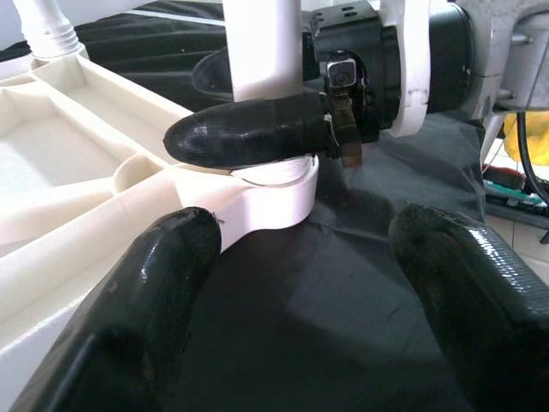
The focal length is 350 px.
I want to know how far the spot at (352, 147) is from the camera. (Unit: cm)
13.8
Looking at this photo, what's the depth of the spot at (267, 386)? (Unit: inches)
5.8
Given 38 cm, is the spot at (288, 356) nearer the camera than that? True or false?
True.
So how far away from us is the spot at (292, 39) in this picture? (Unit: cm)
14.0
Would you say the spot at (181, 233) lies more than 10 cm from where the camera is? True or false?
False.
